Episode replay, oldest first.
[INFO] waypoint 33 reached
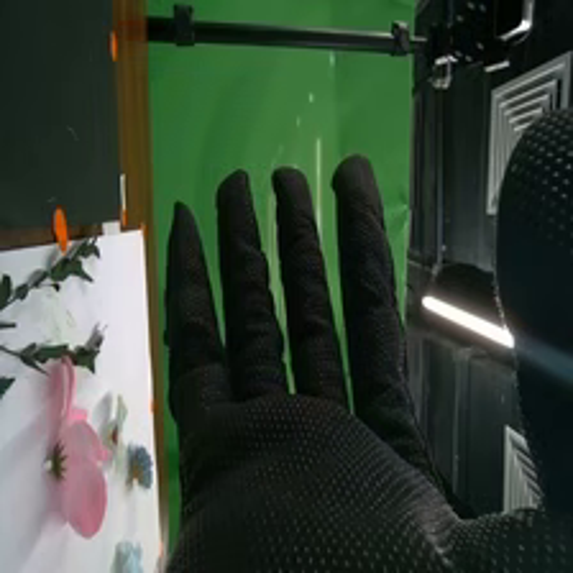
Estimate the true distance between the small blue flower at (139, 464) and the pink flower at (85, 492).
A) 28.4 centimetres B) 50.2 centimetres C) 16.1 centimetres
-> C)
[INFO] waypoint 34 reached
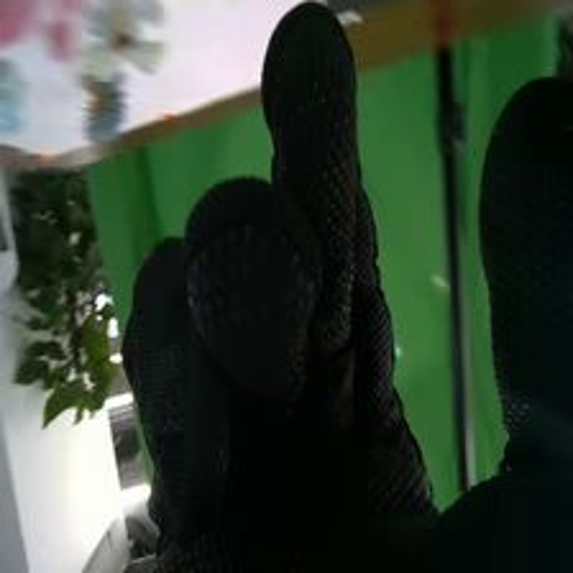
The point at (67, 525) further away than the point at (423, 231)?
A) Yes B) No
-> A)
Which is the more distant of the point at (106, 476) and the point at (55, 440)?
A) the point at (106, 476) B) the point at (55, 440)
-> A)
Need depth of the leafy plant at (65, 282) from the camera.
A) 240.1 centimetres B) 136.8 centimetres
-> A)
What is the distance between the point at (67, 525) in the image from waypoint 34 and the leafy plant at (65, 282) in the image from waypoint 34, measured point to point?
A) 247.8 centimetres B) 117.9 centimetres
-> B)
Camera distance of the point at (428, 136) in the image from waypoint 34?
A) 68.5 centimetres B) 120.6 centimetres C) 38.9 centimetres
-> B)
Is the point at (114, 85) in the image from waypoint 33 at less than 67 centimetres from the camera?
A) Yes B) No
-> A)
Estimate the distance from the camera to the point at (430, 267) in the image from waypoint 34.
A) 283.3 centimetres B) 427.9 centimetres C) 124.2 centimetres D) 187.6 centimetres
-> C)
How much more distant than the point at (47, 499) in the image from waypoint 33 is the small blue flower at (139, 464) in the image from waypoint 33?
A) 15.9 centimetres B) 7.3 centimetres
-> A)
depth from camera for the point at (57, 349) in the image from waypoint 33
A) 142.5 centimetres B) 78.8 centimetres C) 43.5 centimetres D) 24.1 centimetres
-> D)
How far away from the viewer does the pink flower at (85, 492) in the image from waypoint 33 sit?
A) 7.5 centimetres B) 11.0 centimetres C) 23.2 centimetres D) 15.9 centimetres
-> C)
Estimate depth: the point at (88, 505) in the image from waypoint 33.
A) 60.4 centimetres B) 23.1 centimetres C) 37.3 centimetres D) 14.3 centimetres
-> B)
